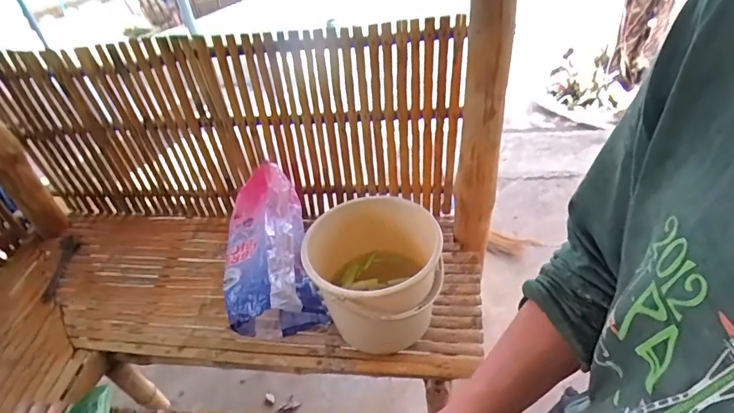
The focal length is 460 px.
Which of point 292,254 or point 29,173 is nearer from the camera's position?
point 292,254

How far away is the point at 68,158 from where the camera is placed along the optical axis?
150.4 centimetres

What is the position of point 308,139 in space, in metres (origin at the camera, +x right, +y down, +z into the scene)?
(-0.174, -0.202, 1.370)

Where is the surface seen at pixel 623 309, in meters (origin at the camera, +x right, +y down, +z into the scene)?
(0.175, 0.070, 0.312)

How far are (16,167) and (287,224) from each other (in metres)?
0.89

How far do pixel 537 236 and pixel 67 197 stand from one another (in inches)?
72.47

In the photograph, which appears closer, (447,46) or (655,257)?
(655,257)

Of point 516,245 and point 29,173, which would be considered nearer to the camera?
point 29,173

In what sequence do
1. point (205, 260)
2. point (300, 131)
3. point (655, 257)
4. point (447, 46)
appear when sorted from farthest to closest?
point (205, 260) → point (300, 131) → point (447, 46) → point (655, 257)

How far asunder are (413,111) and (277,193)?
1.534 ft

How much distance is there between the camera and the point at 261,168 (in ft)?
4.53

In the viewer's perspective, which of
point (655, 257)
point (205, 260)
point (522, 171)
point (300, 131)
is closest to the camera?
point (655, 257)

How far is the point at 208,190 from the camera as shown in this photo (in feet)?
5.00

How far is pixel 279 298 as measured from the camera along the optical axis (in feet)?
3.59

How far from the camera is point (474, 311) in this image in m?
1.21

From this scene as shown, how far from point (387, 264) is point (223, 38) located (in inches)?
29.68

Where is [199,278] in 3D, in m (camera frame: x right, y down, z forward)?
(-0.516, 0.223, 1.410)

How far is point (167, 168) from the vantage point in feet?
4.91

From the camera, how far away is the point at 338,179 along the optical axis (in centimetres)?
147.6

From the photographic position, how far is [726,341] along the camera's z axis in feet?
0.74

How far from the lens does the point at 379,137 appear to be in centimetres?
138.9

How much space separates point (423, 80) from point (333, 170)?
411 millimetres

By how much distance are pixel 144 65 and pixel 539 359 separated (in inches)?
48.50
